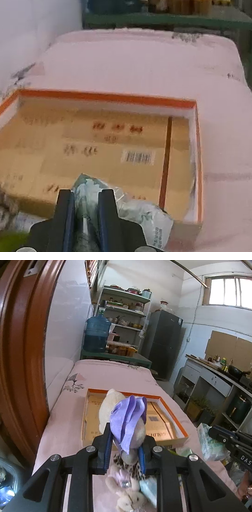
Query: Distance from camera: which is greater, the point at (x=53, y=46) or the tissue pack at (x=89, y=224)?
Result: the point at (x=53, y=46)
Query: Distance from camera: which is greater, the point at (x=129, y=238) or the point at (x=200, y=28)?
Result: the point at (x=200, y=28)
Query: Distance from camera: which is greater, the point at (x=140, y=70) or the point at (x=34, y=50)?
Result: the point at (x=34, y=50)
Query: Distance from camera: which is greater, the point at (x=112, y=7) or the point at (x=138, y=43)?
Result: the point at (x=112, y=7)
